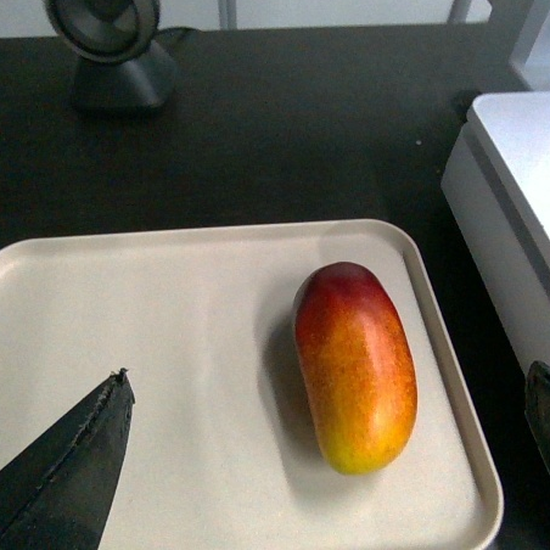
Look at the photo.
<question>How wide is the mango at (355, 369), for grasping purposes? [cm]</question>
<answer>Approx. 5.7 cm</answer>
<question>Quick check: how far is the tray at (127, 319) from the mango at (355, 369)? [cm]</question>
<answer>Approx. 16.3 cm</answer>
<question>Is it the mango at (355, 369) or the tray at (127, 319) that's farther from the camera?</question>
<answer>The tray</answer>
